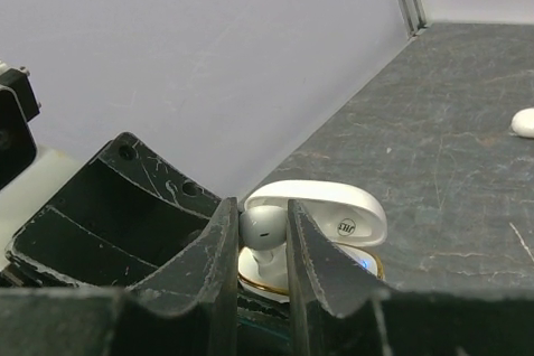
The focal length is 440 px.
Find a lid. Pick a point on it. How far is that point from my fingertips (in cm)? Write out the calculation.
Where the fingertips would meet: pixel (265, 210), depth: about 14.9 cm
Lid: pixel (346, 213), depth: about 15.1 cm
Forward = object depth - fingertip depth = 15.1 - 14.9 = 0.2 cm
Right of the fingertips: about 2.8 cm
Down from the fingertips: about 0.1 cm
Straight-line distance = sqrt(forward^2 + right^2 + down^2) = sqrt(0.2^2 + 2.8^2 + 0.1^2) = 2.8 cm
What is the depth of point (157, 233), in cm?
19.3
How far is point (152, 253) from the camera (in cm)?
19.0
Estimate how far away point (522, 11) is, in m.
0.72
